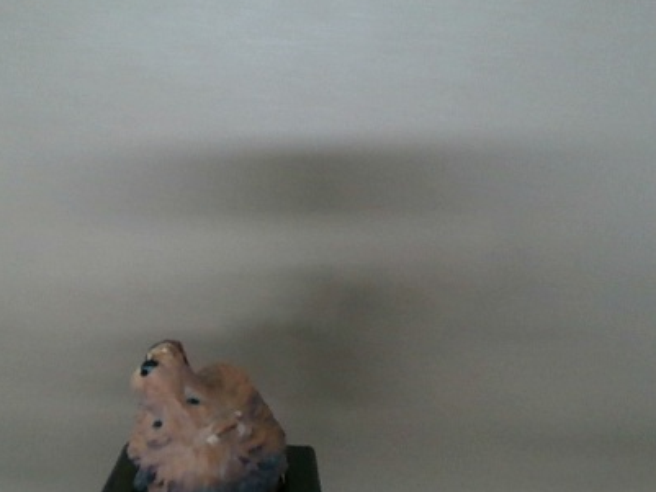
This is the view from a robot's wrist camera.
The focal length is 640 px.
**distance from camera to pixel (200, 358)? Round it.**
Roughly 28cm

**Is pixel (157, 41) more distant from the camera than 39cm?**
No

**What distance separates pixel (80, 448) from the camera? Round it.**
Roughly 29cm

**From where this photo was taken, how far away is pixel (506, 200)? Round it.**
Roughly 27cm

**How far is pixel (611, 31) from me, looking through this camera? Round it.**
Roughly 25cm

**Compute the norm of the vector from pixel (108, 414) to pixel (611, 31). Round it.**
Roughly 27cm

**Is pixel (108, 414) at less than 50cm from the camera?**
Yes

**Can you tell how far pixel (552, 344) is from the camera? Round it.**
Roughly 29cm

